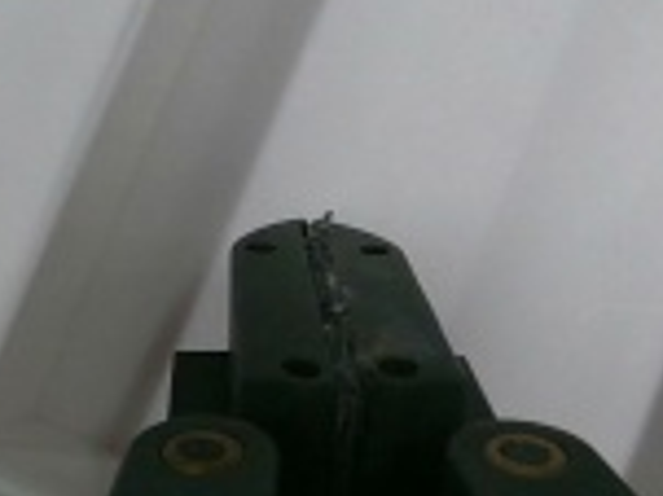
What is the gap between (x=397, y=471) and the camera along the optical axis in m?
0.082

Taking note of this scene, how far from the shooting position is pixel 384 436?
82 mm

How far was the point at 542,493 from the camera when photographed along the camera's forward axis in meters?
0.071

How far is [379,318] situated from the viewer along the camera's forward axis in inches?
3.63

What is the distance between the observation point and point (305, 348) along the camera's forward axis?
8.6 centimetres

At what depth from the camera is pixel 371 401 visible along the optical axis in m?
0.081
